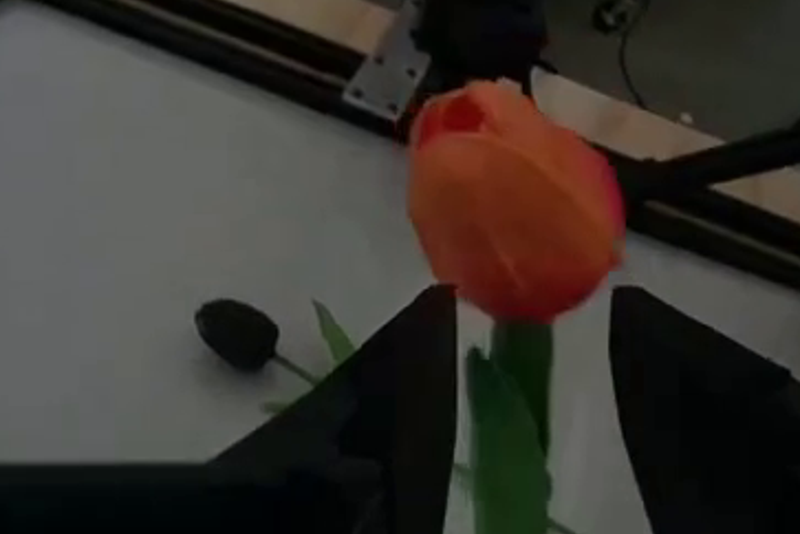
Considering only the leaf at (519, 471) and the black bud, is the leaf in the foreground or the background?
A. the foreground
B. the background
A
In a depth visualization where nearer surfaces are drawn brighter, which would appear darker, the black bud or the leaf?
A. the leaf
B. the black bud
B
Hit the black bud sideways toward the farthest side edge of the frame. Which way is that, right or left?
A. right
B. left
A
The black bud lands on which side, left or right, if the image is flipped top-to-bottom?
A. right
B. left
B
